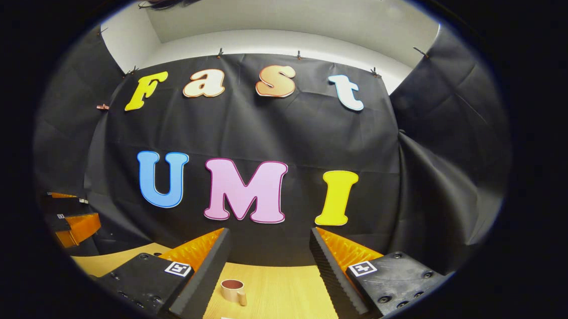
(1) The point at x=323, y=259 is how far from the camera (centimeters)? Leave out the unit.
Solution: 9.1
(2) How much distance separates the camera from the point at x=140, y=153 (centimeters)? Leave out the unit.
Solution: 56.7
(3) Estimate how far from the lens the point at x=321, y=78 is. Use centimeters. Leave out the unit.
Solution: 78.2
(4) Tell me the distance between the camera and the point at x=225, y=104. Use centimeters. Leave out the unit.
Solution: 69.4
